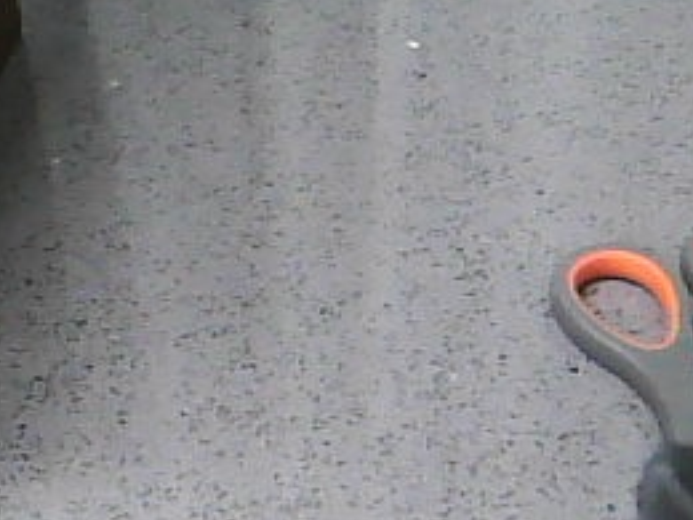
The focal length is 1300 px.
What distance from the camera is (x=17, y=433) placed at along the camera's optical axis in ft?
1.184

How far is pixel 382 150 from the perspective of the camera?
18.06 inches

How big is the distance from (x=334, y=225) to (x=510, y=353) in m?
0.078

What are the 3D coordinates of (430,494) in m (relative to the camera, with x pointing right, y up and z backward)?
(0.022, -0.061, -0.347)

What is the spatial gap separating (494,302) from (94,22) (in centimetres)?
21.9

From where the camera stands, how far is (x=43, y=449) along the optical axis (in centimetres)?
35.7

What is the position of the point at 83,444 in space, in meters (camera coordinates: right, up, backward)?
(-0.071, -0.050, -0.358)

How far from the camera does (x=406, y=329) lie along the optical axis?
0.393m

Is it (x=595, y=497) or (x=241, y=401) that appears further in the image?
(x=241, y=401)

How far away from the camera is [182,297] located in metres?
0.402

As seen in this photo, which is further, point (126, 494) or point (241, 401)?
point (241, 401)

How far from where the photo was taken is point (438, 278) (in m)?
0.409

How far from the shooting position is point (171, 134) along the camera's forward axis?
466 mm

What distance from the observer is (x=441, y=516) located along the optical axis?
0.342 meters

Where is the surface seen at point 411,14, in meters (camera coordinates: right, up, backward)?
(0.027, 0.100, -0.529)

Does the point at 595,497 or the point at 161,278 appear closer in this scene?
the point at 595,497

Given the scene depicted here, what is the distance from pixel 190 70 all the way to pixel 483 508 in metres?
0.227

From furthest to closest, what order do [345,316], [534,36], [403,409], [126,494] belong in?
[534,36] > [345,316] > [403,409] > [126,494]

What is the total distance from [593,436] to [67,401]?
0.146 metres

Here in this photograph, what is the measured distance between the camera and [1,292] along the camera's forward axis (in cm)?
40.2

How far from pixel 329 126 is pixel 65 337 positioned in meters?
0.133

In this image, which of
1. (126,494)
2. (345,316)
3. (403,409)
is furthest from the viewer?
(345,316)

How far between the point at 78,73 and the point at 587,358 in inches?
8.99
